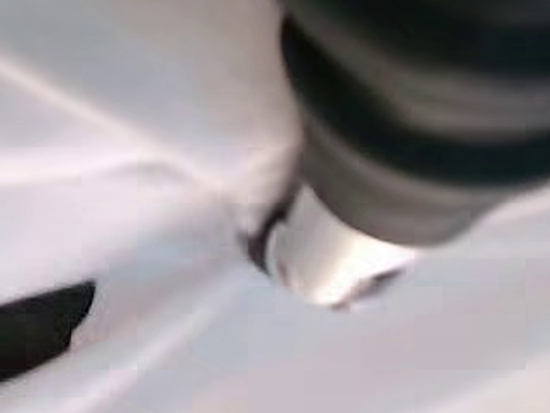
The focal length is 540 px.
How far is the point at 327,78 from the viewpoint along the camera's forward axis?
0.243 feet

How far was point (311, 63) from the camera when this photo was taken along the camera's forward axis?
75mm

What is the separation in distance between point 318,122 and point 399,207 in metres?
0.018

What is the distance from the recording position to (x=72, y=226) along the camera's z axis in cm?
12.0

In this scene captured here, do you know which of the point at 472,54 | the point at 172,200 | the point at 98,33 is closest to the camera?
the point at 472,54

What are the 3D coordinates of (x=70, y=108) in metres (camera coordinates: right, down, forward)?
(-0.034, -0.016, 0.088)

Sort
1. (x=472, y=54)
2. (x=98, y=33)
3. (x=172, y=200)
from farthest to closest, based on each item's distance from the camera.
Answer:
1. (x=172, y=200)
2. (x=98, y=33)
3. (x=472, y=54)

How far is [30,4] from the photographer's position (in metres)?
0.084

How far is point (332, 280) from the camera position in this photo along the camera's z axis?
0.104 meters

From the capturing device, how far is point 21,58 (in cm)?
8.4

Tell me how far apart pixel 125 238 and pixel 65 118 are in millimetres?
39

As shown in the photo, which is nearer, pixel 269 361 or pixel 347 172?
pixel 347 172

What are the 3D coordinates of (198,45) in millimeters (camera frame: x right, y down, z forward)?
(-12, -25, 86)

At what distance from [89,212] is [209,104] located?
48 millimetres

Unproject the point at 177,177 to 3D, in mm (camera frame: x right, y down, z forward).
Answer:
(-21, -6, 119)

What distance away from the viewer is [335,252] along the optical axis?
9.7 cm

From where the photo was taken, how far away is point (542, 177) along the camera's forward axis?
0.077 m

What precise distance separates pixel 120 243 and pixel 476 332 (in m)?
0.107

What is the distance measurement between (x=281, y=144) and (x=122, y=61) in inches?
1.12

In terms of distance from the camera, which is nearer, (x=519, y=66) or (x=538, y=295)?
(x=519, y=66)

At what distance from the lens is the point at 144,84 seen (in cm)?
8.7

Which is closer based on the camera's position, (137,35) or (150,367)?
(137,35)
